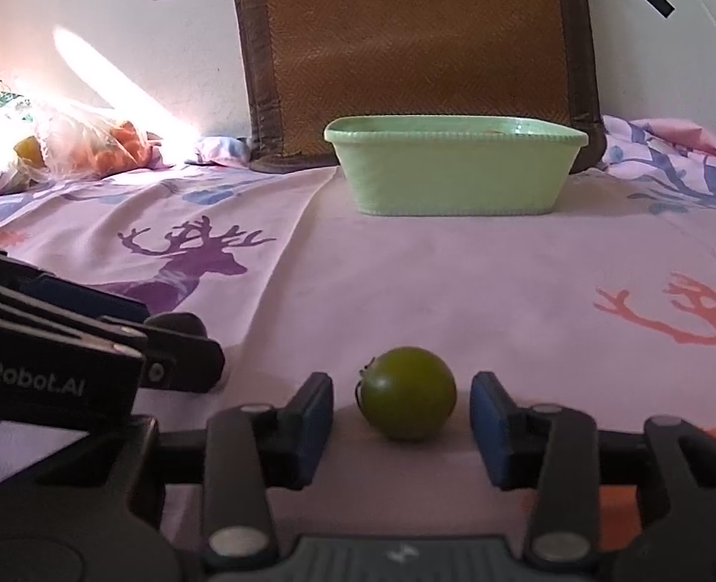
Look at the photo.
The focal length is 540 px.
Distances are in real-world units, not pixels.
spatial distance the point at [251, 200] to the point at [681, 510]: 375 mm
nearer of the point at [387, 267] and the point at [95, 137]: the point at [387, 267]
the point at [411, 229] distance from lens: 320 mm
